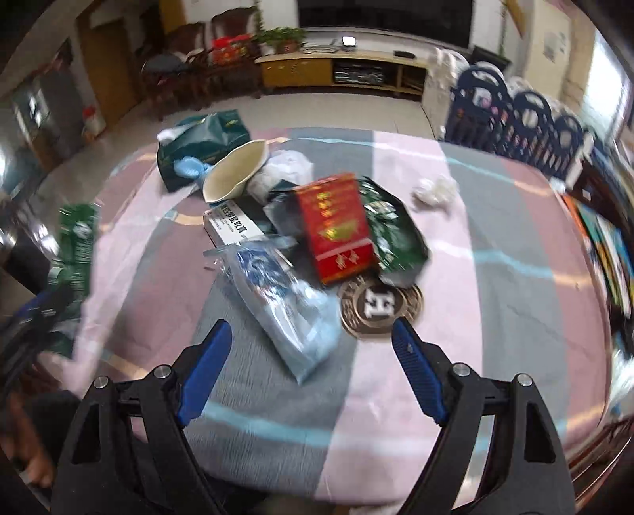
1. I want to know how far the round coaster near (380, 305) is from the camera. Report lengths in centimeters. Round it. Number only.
22
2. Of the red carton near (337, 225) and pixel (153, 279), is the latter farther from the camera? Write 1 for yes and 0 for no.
1
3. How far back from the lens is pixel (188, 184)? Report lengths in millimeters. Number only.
349
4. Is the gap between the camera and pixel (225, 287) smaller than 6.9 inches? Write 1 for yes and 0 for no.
0
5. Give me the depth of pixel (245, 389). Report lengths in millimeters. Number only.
180
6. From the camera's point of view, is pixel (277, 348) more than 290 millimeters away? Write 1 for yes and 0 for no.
0
